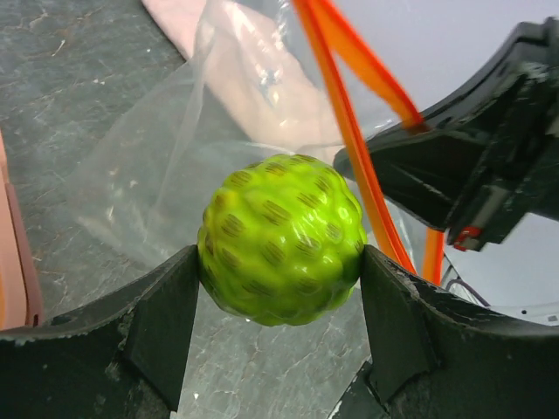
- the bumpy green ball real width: 2.6 inches.
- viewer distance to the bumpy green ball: 4.6 inches.
